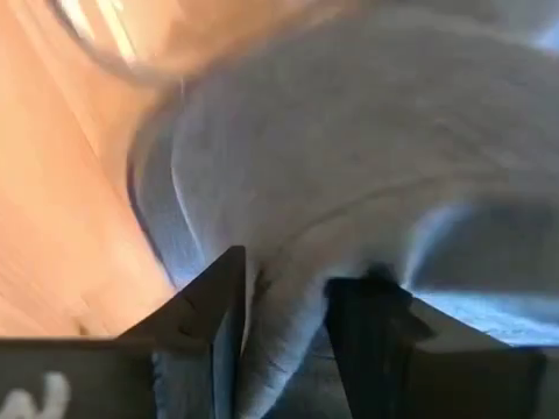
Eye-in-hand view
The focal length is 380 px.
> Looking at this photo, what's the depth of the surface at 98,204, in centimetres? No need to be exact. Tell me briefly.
The range from the camera to the surface at 98,204 is 20 centimeters.
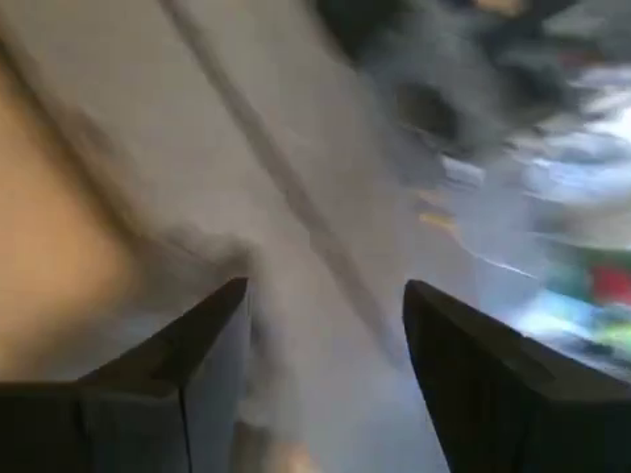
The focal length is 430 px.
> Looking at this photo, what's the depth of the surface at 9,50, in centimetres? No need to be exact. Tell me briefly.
The range from the camera to the surface at 9,50 is 39 centimeters.
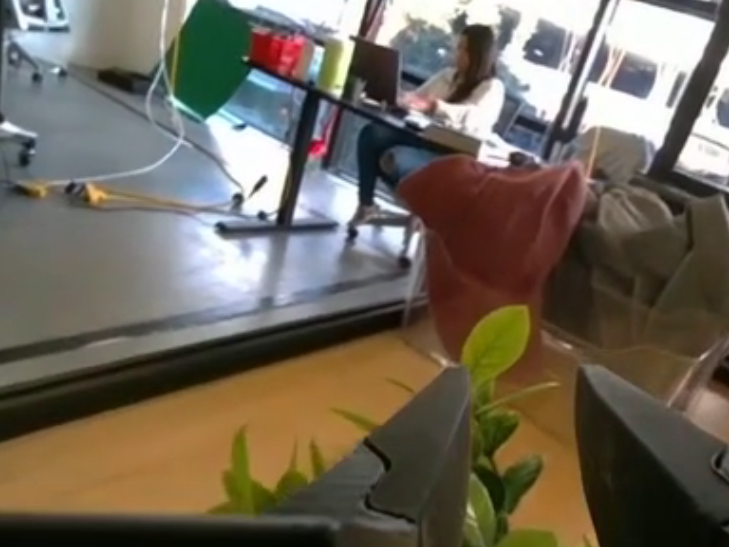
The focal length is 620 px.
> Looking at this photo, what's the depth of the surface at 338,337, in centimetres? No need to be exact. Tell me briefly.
The range from the camera to the surface at 338,337 is 52 centimeters.
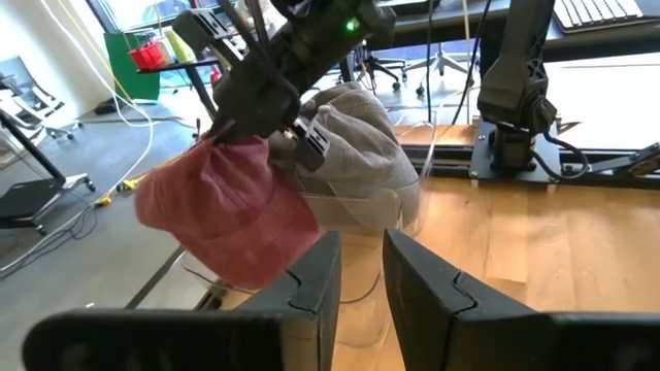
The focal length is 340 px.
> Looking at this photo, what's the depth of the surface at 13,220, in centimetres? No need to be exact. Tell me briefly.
The range from the camera to the surface at 13,220 is 255 centimeters.
